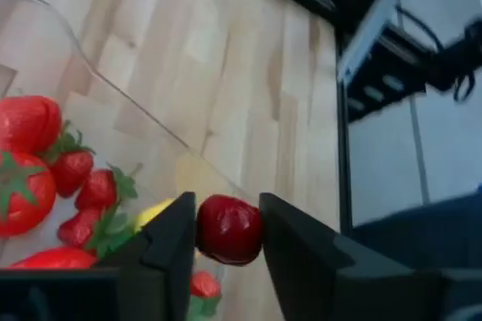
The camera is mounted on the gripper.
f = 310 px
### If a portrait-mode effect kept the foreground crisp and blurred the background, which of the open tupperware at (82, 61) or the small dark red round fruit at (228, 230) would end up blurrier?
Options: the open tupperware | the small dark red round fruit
the open tupperware

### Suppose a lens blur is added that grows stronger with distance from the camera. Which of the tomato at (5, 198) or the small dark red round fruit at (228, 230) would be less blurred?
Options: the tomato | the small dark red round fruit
the small dark red round fruit

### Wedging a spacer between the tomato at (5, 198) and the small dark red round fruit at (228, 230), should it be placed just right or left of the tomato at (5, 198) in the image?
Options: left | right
right

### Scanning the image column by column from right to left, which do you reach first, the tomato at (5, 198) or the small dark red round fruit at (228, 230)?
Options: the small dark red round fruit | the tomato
the small dark red round fruit

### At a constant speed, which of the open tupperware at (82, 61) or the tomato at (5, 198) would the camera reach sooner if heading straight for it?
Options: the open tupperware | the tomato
the tomato

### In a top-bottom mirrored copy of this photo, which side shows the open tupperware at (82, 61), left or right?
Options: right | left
left

